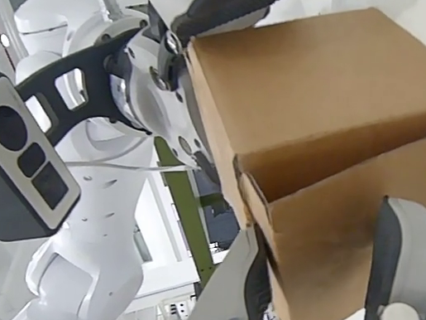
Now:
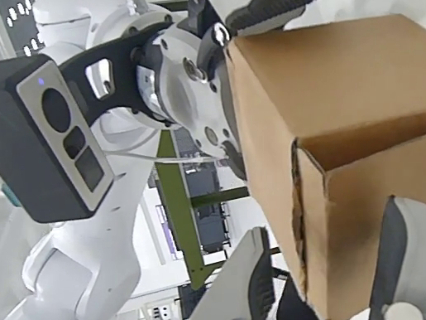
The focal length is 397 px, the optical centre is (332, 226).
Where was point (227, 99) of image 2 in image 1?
[194, 108]
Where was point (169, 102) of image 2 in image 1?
[141, 112]
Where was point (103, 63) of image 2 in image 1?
[75, 73]
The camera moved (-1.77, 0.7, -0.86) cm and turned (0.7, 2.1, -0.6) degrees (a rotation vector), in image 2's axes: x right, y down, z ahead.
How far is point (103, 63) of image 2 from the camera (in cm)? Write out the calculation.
Same point in image 1: (75, 73)
Lens distortion: too large to triangulate
Depth by eye ≈ 22.3 cm
